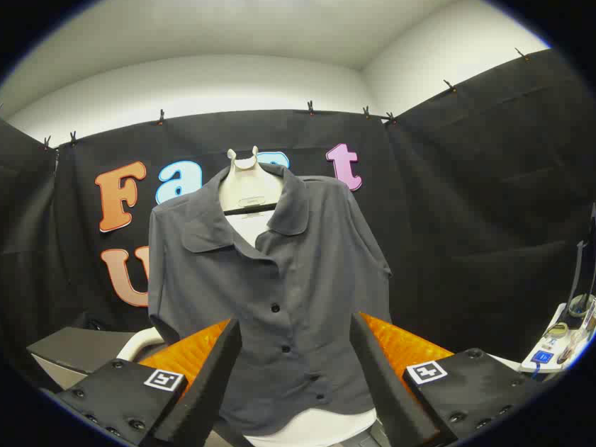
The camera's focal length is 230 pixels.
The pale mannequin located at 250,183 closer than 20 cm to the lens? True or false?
false
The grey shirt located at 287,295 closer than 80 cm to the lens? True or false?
true
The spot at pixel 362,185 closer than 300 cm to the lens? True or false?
true
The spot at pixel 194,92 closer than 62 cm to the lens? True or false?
false
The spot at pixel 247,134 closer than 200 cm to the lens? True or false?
true
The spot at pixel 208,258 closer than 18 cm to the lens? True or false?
false
